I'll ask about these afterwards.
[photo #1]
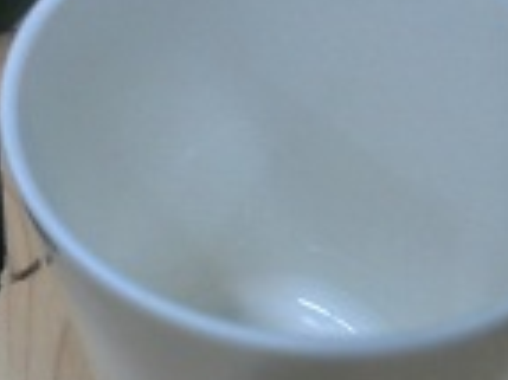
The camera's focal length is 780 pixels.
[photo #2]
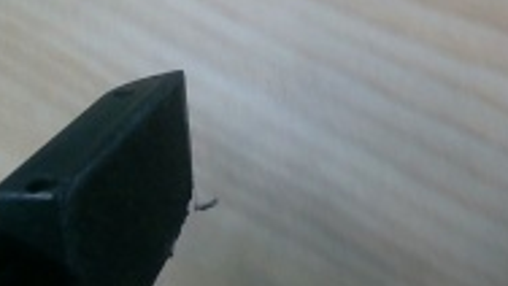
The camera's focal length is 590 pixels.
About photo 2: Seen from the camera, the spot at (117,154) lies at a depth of 0.076 m.
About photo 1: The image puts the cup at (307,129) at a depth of 0.138 m.
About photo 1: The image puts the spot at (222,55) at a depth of 0.121 m.
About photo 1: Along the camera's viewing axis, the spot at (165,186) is 0.132 m out.
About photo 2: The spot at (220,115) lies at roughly 0.136 m from the camera.
